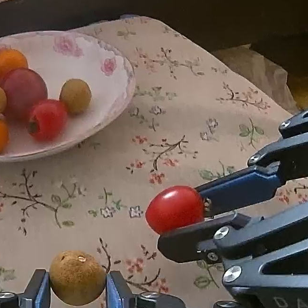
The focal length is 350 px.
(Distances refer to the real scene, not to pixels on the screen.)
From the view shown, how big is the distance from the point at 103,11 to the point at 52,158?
256mm

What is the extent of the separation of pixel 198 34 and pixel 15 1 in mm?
308

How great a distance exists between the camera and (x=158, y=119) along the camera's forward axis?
296 mm

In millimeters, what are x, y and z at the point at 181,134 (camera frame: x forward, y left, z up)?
(290, -23, 16)

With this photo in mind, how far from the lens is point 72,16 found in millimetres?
408

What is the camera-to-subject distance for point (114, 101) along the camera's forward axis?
0.278m

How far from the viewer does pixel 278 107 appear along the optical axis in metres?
0.334

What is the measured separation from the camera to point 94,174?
250 millimetres

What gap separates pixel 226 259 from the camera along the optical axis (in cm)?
13.2

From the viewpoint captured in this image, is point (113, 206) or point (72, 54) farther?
point (72, 54)

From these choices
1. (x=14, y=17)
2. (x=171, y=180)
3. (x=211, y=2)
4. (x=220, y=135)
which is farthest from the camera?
(x=211, y=2)

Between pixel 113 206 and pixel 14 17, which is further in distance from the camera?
pixel 14 17

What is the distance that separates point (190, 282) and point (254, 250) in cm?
8.8

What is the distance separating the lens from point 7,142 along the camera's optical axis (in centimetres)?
24.3

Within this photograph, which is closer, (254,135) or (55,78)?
(254,135)

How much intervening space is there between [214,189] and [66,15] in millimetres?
316

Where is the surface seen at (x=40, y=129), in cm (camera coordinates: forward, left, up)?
(24.4, 8.0, 1.9)

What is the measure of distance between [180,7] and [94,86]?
0.270 metres

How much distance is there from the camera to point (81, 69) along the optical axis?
32.5 centimetres

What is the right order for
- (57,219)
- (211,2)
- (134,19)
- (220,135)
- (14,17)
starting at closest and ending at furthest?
(57,219)
(220,135)
(14,17)
(134,19)
(211,2)

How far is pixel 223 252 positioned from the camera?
13.4 centimetres

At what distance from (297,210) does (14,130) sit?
0.716ft

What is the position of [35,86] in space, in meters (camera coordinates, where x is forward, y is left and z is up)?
(0.259, 0.089, 0.053)
